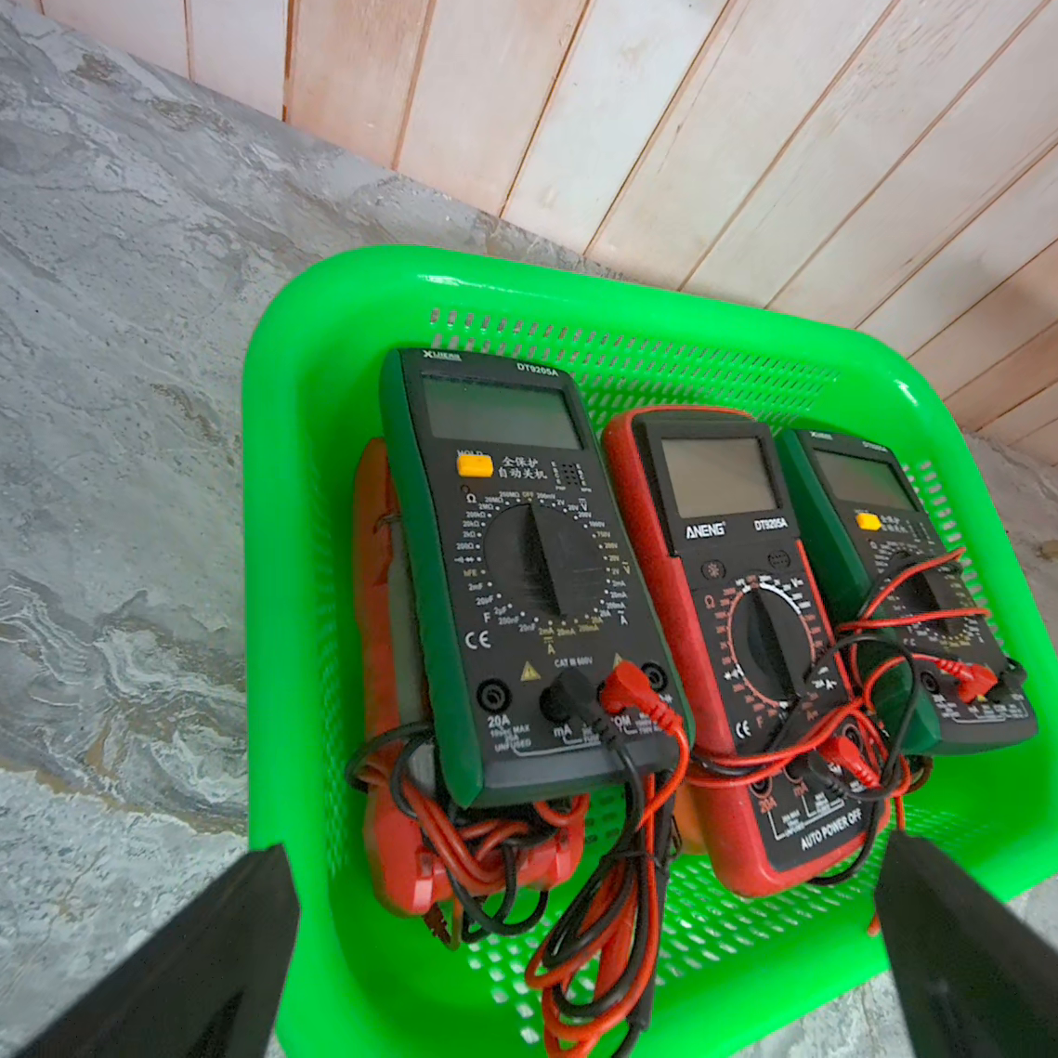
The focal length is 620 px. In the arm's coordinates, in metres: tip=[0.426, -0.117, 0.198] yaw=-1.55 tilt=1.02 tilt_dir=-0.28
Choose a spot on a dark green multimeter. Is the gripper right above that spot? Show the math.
Dark green multimeter: at (530, 587)
Spot straight below the gripper: (412, 865)
Error right in the image ≈ 0.021 m
Error up in the image ≈ 0.076 m
Image right, in the arm's axes = (cos(yaw), sin(yaw)) = (cos(-1.55), sin(-1.55)) = (0.021, -1.000)
Image up, in the arm's axes = (-sin(yaw), cos(yaw)) = (1.000, 0.021)
Move = error right × image right + error up × image up = 0.021 × (0.021, -1.000) + 0.076 × (1.000, 0.021) = (0.076, -0.019) m
Target = tip + move = (0.426, -0.117) + (0.076, -0.019) = (0.502, -0.136) m
Length of the move = √(0.076² + (-0.019)²) = 0.078 m
Lined up (within 0.02 m)? 0.078 ≥ 0.02, so no
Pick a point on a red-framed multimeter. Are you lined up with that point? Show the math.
Red-framed multimeter: at (691, 460)
Spot straight below the gripper: (412, 865)
Error right in the image ≈ 0.094 m
Error up in the image ≈ 0.144 m
Image right, in the arm's axes = (cos(yaw), sin(yaw)) = (cos(-1.55), sin(-1.55)) = (0.021, -1.000)
Image up, in the arm's axes = (-sin(yaw), cos(yaw)) = (1.000, 0.021)
Move = error right × image right + error up × image up = 0.094 × (0.021, -1.000) + 0.144 × (1.000, 0.021) = (0.146, -0.091) m
Target = tip + move = (0.426, -0.117) + (0.146, -0.091) = (0.572, -0.208) m
Length of the move = √(0.146² + (-0.091)²) = 0.172 m
Lined up (within 0.02 m)? 0.172 ≥ 0.02, so no
